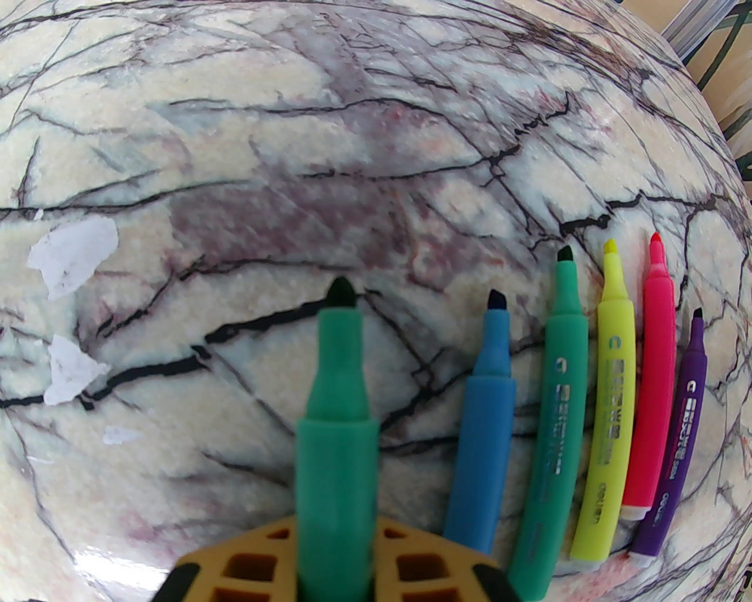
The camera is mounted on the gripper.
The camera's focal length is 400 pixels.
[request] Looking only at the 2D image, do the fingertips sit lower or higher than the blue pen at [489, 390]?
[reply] lower
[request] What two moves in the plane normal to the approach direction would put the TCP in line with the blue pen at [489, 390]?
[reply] right 3.8 centimetres, up 2.0 centimetres
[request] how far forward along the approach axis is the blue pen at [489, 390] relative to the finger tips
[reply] 1.9 centimetres
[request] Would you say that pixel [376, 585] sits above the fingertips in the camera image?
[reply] no
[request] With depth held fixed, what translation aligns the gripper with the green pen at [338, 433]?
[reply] left 0.2 centimetres, up 3.8 centimetres
